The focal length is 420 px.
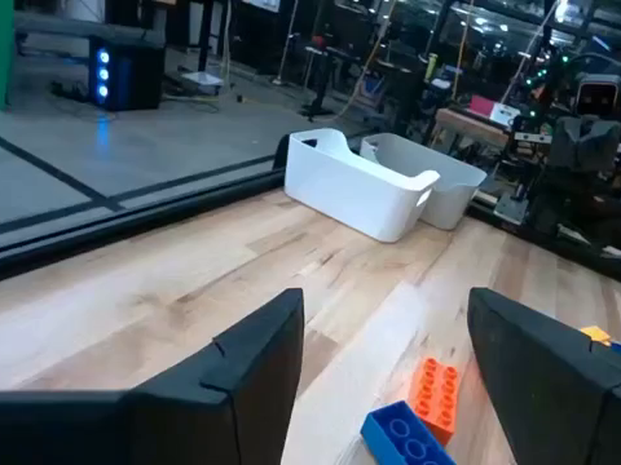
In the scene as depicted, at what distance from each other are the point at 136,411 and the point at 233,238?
36.6 cm

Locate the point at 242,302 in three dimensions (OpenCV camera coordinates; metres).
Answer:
(-0.051, 0.054, 0.326)

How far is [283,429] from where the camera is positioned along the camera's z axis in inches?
3.42

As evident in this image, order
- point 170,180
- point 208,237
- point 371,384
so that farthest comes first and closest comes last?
point 170,180 > point 208,237 > point 371,384

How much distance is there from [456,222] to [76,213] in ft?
4.97

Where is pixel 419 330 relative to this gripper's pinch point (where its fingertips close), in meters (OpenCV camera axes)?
(0.072, 0.062, 0.235)

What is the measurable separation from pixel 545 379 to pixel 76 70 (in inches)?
146.12

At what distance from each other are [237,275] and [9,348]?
0.15 m

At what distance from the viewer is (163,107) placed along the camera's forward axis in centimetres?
285.4

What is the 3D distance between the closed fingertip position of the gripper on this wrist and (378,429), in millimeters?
166

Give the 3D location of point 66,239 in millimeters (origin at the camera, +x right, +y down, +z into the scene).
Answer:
(-184, 5, 333)

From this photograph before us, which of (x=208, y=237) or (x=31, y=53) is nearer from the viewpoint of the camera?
(x=208, y=237)

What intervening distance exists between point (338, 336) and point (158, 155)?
81.95 inches

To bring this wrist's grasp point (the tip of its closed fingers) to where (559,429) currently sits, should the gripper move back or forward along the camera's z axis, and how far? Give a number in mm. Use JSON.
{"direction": "back", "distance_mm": 43}

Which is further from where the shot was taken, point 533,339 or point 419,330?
point 419,330

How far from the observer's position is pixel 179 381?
0.06 meters

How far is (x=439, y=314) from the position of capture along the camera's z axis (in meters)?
0.37

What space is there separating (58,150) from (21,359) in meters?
2.05

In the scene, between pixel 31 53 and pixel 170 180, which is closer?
pixel 170 180

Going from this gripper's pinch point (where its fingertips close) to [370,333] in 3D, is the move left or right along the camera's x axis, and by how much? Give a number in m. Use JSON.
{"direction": "right", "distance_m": 0.028}

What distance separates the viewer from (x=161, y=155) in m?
2.19

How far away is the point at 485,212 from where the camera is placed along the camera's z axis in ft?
2.00

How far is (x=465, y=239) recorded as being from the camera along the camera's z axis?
51.1cm

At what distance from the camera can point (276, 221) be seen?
0.44 m

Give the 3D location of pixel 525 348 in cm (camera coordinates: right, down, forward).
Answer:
(4.1, 2.2, 7.5)

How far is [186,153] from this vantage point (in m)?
2.29

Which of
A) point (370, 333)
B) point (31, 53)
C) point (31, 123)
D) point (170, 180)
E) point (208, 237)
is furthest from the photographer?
point (31, 53)
